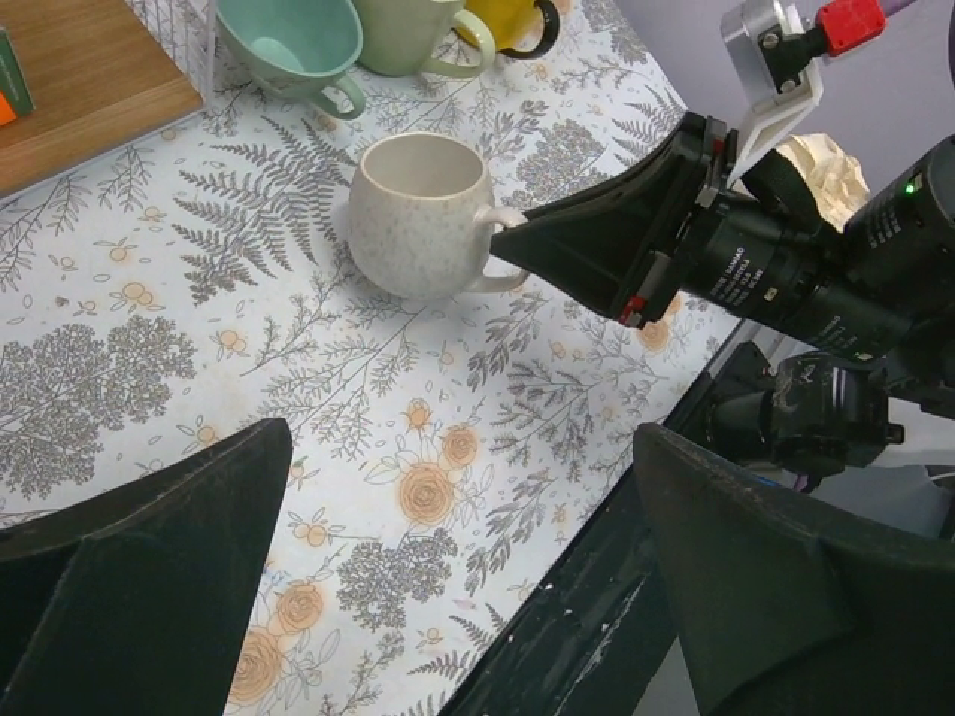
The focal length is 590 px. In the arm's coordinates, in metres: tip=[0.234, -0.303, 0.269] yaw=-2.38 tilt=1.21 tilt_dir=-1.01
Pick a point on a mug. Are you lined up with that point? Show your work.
Mug: pixel (423, 212)
Spot straight below the gripper: (278, 492)
Error right in the image: about 0.045 m
Error up in the image: about 0.149 m
Image right, in the arm's axes = (cos(yaw), sin(yaw)) = (cos(-2.38), sin(-2.38)) = (-0.724, -0.690)
Image up, in the arm's axes = (-sin(yaw), cos(yaw)) = (0.690, -0.724)
Move = error right * image right + error up * image up = 0.045 * (-0.724, -0.690) + 0.149 * (0.690, -0.724) = (0.070, -0.139) m
Goal = tip + move = (0.234, -0.303) + (0.070, -0.139) = (0.304, -0.442) m
Distance to move = sqrt(0.070^2 + (-0.139)^2) = 0.156 m
Lined up (within 0.02 m)? 0.156 >= 0.02, so no
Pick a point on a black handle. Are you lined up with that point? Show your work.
Black handle: pixel (552, 23)
Spot straight below the gripper: (278, 492)
Error right in the image: about 0.152 m
Error up in the image: about 0.348 m
Image right, in the arm's axes = (cos(yaw), sin(yaw)) = (cos(-2.38), sin(-2.38)) = (-0.724, -0.690)
Image up, in the arm's axes = (-sin(yaw), cos(yaw)) = (0.690, -0.724)
Move = error right * image right + error up * image up = 0.152 * (-0.724, -0.690) + 0.348 * (0.690, -0.724) = (0.130, -0.357) m
Goal = tip + move = (0.234, -0.303) + (0.130, -0.357) = (0.364, -0.660) m
Distance to move = sqrt(0.130^2 + (-0.357)^2) = 0.380 m
Lined up (within 0.02 m)? 0.380 >= 0.02, so no
